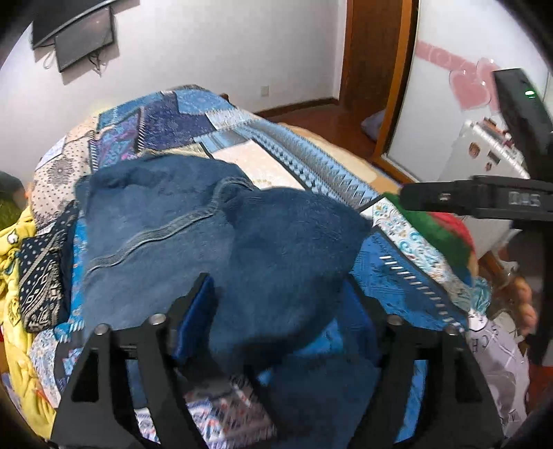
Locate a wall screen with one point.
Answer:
[82, 37]

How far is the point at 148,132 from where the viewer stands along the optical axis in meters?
0.426

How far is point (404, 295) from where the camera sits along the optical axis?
0.181 meters

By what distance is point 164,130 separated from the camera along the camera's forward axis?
0.458m

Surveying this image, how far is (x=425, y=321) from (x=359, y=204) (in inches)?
6.89

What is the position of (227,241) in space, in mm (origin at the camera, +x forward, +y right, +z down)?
(162, -39, 15)

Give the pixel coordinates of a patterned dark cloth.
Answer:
(37, 276)

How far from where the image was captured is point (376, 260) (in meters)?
0.223

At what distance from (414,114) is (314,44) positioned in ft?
3.976

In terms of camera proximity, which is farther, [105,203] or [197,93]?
[197,93]

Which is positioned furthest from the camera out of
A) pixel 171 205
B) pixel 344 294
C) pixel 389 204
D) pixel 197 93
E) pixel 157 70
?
pixel 157 70

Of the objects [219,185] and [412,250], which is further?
[412,250]

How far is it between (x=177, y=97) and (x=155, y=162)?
52.2 cm

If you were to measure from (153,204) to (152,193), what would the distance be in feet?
0.060

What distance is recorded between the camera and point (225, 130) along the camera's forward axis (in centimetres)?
49.2

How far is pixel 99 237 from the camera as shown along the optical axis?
160 mm

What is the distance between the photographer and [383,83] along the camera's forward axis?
131.9 cm

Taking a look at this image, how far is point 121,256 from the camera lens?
146 mm

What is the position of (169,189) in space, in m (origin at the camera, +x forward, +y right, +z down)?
(0.198, -0.112, -0.034)

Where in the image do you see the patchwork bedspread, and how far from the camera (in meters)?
(311, 162), 0.341 meters
